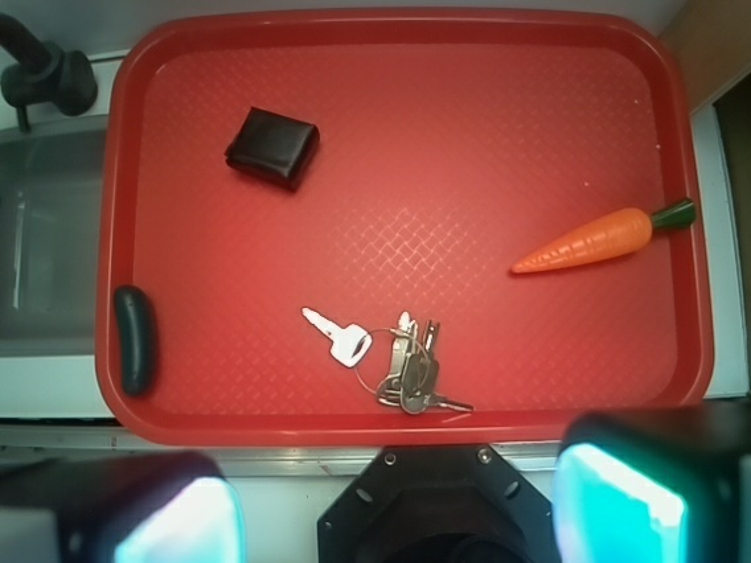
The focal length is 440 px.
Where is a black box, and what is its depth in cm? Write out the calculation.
Pixel: (273, 147)
Edge pixels: (239, 132), (309, 161)
Size in the image = √((309 − 239)² + (161 − 132)²) = 76 px
Physical size ≈ 5.0 cm
Depth = focal length × physical size ÷ size in the image = 440 × 5.0 ÷ 76 = 28.9 cm
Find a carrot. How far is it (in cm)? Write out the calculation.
Pixel: (592, 242)
Edge pixels: (510, 270), (696, 208)
Size in the image = √((696 − 510)² + (270 − 208)²) = 196 px
Physical size ≈ 13.1 cm
Depth = focal length × physical size ÷ size in the image = 440 × 13.1 ÷ 196 = 29.4 cm
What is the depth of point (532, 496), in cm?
26.8
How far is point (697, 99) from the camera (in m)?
0.29
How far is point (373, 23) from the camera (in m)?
0.30
